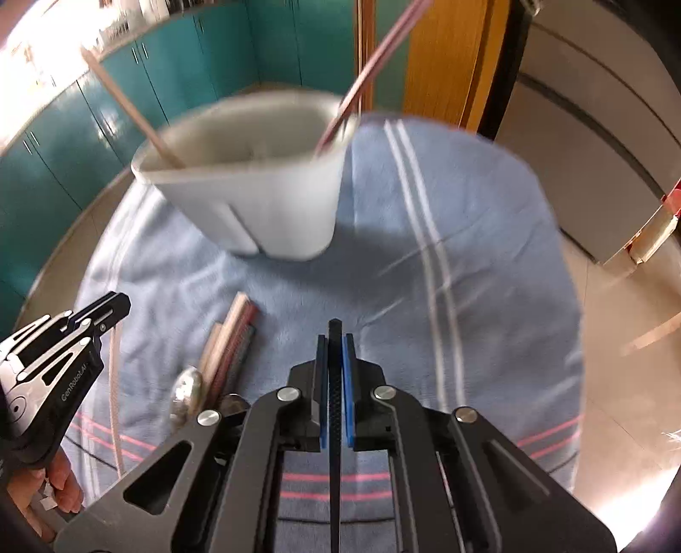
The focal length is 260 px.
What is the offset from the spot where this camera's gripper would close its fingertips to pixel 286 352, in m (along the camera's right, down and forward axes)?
(-0.034, 0.013, 0.035)

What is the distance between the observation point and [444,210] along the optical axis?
0.20 meters

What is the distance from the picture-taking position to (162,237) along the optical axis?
0.21 metres

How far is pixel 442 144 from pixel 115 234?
1.244ft

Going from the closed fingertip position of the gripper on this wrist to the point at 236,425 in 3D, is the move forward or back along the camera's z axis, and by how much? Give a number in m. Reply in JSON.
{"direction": "back", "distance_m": 0.061}

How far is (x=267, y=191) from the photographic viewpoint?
4.67 inches

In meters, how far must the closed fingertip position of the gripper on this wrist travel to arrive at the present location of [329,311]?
0.05

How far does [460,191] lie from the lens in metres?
0.21

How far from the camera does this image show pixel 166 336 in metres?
0.17

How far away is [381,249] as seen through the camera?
193 millimetres

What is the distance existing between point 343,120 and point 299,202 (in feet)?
0.16

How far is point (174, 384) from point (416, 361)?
172 mm

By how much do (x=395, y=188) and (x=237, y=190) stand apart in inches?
5.68

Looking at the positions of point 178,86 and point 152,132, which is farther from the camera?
point 178,86

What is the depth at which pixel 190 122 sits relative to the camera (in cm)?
13.9

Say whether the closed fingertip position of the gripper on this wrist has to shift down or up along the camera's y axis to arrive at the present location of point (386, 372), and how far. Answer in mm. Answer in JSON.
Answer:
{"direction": "down", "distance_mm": 24}

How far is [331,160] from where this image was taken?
0.11m

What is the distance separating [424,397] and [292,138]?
0.609 ft

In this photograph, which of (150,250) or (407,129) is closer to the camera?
(150,250)

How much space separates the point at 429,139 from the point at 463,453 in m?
0.27

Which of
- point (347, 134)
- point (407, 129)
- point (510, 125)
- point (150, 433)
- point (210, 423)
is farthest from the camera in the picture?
point (510, 125)

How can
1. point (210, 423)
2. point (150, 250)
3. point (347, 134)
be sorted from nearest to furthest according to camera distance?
point (210, 423), point (347, 134), point (150, 250)

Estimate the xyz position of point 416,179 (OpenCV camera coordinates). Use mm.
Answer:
(71, -88, 216)

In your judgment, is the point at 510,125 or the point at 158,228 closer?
the point at 158,228

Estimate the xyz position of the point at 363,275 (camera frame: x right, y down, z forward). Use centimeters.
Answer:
(1.9, -0.1, 18.6)

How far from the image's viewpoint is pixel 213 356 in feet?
0.53

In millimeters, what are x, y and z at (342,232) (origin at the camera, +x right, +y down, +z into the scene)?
(5, -34, 203)
